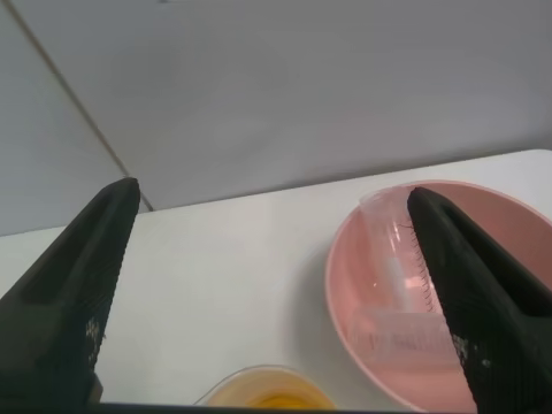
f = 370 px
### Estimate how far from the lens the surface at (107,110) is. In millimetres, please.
About 248 millimetres.

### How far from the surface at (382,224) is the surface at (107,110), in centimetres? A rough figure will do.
About 21 centimetres.

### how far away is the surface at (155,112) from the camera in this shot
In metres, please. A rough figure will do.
About 0.26 metres.

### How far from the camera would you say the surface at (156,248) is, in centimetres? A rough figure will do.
About 34 centimetres.

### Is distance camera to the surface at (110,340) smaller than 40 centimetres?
Yep.

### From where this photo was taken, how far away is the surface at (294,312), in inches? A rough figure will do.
About 12 inches.

